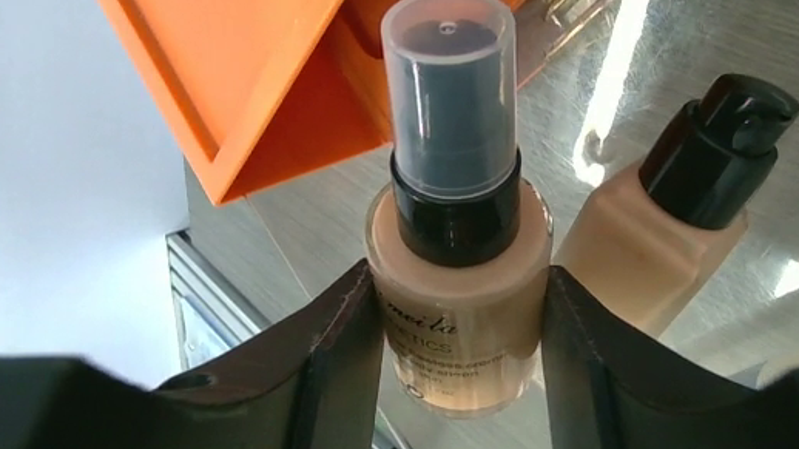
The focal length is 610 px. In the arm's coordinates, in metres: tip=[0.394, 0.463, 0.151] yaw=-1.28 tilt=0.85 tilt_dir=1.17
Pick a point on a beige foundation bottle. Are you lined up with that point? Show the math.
Beige foundation bottle: pixel (653, 232)
Going straight down, the gripper lands at: (679, 155)
Offset right in the picture: about 0.038 m (as if seen from straight overhead; perspective puts the point's pixel left of the landing spot)
Offset up in the picture: about 0.015 m (as if seen from straight overhead; perspective puts the point's pixel below the landing spot)
Picture right, in the arm's axes = (cos(yaw), sin(yaw)) = (cos(-1.28), sin(-1.28)) = (0.287, -0.958)
Picture up, in the arm's axes = (-sin(yaw), cos(yaw)) = (0.958, 0.287)
Move = offset right * picture right + offset up * picture up = 0.038 * (0.287, -0.958) + 0.015 * (0.958, 0.287) = (0.025, -0.032) m
New position = tip + move = (0.394, 0.463) + (0.025, -0.032) = (0.419, 0.431) m
Length of the move = sqrt(0.025^2 + (-0.032)^2) = 0.041 m
Lined up (within 0.02 m)? 0.041 >= 0.02, so no
